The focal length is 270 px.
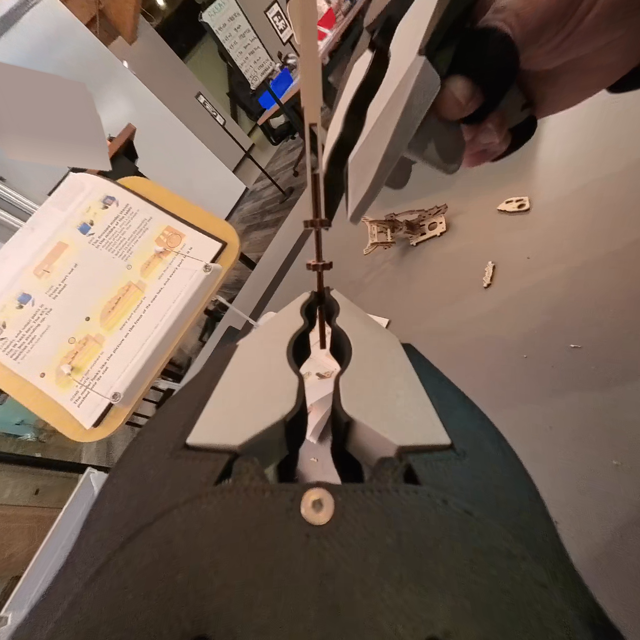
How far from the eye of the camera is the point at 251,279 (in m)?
0.720

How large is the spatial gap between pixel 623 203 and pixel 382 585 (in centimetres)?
35.5

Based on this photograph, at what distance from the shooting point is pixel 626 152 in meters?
0.257

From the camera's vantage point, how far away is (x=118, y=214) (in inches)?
15.46

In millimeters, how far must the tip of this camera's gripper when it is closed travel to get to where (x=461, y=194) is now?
336

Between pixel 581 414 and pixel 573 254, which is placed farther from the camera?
pixel 573 254

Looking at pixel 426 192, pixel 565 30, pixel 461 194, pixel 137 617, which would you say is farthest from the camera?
pixel 426 192

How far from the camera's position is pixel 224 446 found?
63 mm

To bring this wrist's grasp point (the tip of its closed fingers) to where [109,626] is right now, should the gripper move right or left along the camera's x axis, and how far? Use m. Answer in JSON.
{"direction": "left", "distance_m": 0.029}

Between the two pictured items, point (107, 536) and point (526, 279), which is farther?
point (526, 279)

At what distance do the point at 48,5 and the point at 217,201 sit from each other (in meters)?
2.561

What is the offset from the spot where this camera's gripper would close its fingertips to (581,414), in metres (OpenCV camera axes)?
(0.183, 0.082, 0.037)

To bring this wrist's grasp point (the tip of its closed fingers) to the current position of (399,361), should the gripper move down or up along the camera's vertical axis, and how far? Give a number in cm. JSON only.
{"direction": "down", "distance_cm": 2.9}

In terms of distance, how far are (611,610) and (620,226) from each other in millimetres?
271

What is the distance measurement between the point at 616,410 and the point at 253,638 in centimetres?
25.1

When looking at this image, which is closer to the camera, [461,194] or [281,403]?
[281,403]

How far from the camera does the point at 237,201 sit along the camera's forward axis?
4.774 m

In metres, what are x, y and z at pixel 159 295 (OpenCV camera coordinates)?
(-0.218, -0.033, 0.364)

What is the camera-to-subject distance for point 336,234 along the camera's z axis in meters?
0.542

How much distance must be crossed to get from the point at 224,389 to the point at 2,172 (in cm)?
494.6

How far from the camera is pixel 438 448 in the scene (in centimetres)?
6.3

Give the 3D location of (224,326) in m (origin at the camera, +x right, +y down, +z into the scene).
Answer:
(-0.241, 0.017, 0.680)

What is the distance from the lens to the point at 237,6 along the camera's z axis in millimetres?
1293

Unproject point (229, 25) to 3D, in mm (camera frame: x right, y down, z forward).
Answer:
(-432, -1410, 1287)

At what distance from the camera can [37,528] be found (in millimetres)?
2260

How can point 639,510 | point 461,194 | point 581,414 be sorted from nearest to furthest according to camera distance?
point 639,510
point 581,414
point 461,194

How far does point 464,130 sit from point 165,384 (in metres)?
0.427
